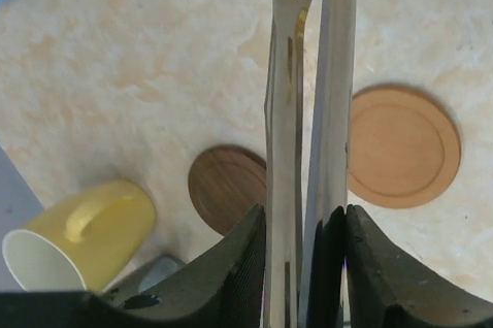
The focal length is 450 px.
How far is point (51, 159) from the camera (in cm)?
43.8
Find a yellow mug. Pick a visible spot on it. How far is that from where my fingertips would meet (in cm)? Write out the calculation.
Where the fingertips would meet: at (306, 217), depth ≈ 14.9 cm
Yellow mug: at (66, 254), depth ≈ 31.9 cm
Forward = object depth - fingertip depth = 31.9 - 14.9 = 17.0 cm
Right of the fingertips ≈ -17.3 cm
Down from the fingertips ≈ 4.9 cm
Total distance = √(forward² + right² + down²) = √(17.0² + (-17.3)² + 4.9²) = 24.7 cm
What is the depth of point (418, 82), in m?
0.285
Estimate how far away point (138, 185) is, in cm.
41.1
